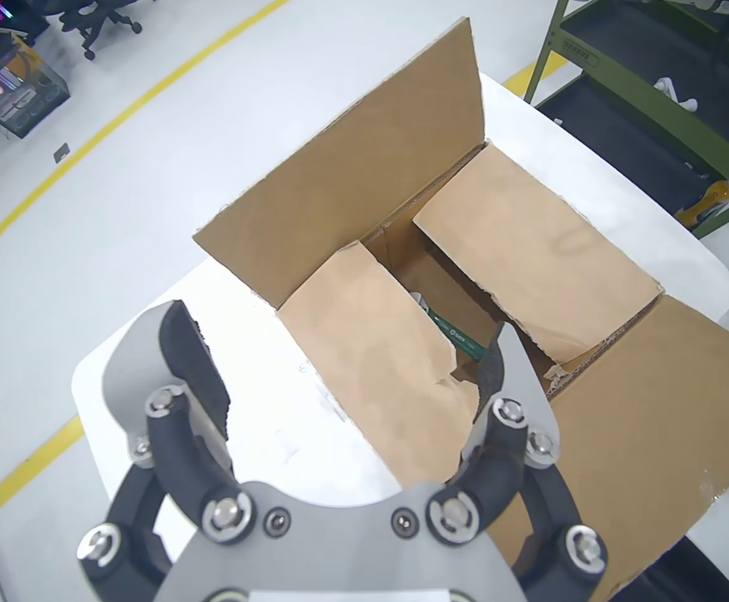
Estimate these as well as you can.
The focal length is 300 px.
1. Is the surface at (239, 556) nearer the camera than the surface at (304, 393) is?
Yep
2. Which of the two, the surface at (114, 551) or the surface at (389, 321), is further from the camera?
surface at (389, 321)
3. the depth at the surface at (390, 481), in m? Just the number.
0.410
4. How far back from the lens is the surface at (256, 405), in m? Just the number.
0.462
